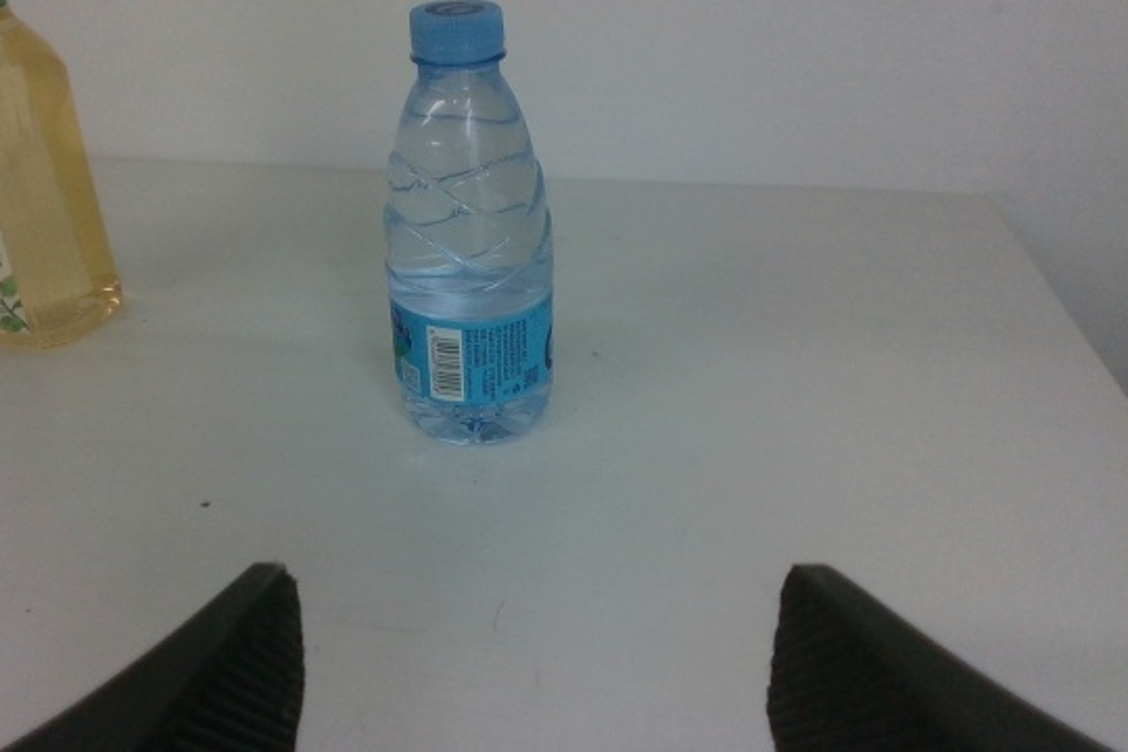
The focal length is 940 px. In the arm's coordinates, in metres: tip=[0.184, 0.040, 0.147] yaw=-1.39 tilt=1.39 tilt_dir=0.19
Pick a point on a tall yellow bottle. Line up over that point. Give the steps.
Tall yellow bottle: pixel (1, 191)
Going straight down, the gripper lands: below the image
Offset right in the image ≈ -0.223 m
Offset up in the image ≈ 0.310 m
Image right, in the arm's axes = (cos(yaw), sin(yaw)) = (cos(-1.39), sin(-1.39)) = (0.180, -0.984)
Image up, in the arm's axes = (-sin(yaw), cos(yaw)) = (0.984, 0.180)
Move = offset right * image right + offset up * image up = -0.223 * (0.180, -0.984) + 0.310 * (0.984, 0.180) = (0.265, 0.275) m
Goal = tip + move = (0.184, 0.040) + (0.265, 0.275) = (0.449, 0.315) m
Length of the move = sqrt(0.265^2 + 0.275^2) = 0.382 m
Lined up to begin with (within 0.02 m)? 0.382 >= 0.02, so no
